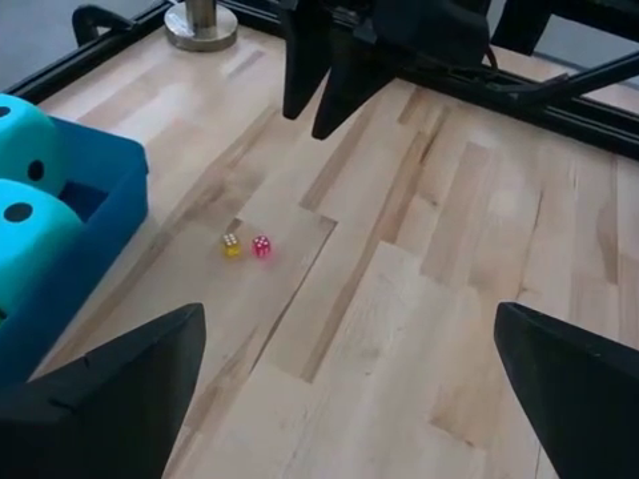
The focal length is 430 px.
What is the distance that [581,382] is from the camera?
0.256 ft

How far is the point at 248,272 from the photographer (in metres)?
0.369

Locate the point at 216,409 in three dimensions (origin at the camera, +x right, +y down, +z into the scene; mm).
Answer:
(-72, 118, 296)

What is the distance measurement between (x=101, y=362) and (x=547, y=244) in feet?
1.465

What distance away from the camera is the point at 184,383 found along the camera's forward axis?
0.302ft

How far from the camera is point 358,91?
11.31 inches

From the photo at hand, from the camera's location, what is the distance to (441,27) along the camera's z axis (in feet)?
0.719

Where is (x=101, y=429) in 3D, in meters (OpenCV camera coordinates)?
(-0.033, 0.028, 0.063)

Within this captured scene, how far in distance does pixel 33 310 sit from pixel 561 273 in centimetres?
43.5

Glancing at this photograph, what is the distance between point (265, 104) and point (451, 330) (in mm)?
335

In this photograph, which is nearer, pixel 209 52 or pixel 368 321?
pixel 368 321

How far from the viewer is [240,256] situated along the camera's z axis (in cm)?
37.8

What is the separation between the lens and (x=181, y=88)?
51.9 centimetres

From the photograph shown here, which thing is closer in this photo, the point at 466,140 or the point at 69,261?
the point at 69,261

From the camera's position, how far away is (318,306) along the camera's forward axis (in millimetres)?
356

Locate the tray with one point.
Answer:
(111, 173)

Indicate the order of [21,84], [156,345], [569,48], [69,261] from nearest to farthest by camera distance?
[156,345] < [69,261] < [21,84] < [569,48]

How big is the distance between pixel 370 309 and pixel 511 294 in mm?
133
